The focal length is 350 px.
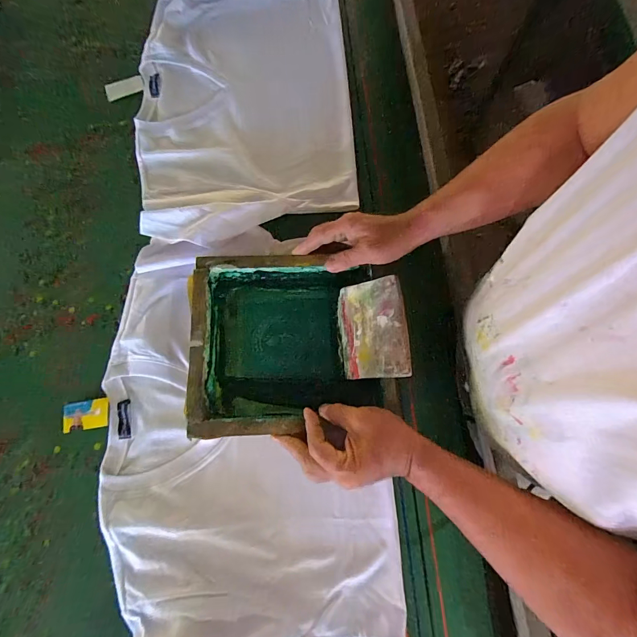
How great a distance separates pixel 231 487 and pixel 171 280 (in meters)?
0.307

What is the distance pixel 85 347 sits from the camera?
52.7 cm

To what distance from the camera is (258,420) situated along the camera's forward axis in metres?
0.452

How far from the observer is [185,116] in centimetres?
59.4

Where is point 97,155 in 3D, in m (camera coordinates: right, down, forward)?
(-0.378, -0.280, 0.581)

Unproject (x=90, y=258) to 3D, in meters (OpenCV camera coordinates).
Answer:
(-0.370, -0.099, 0.563)

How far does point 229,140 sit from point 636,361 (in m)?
0.606

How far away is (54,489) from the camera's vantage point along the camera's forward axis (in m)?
0.498

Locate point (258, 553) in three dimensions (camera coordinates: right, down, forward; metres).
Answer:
(-0.076, 0.291, 0.461)

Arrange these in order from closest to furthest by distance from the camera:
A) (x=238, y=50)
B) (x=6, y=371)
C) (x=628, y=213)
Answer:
1. (x=628, y=213)
2. (x=6, y=371)
3. (x=238, y=50)

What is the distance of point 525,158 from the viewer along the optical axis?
40.1cm

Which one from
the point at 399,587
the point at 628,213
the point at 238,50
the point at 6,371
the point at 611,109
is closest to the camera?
the point at 628,213

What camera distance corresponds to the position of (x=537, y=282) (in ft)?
1.065

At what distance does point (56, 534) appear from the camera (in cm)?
48.5

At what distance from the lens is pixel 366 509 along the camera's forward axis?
1.550 ft

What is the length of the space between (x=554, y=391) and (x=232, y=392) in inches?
14.50

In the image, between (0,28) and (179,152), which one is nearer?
(179,152)

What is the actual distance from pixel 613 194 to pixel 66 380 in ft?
2.200

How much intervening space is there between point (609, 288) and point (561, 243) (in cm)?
6.4

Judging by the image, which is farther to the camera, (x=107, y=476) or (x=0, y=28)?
(x=0, y=28)

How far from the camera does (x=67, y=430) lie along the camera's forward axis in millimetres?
502

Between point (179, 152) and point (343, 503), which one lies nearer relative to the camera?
point (343, 503)

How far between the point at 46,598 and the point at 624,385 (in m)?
0.667
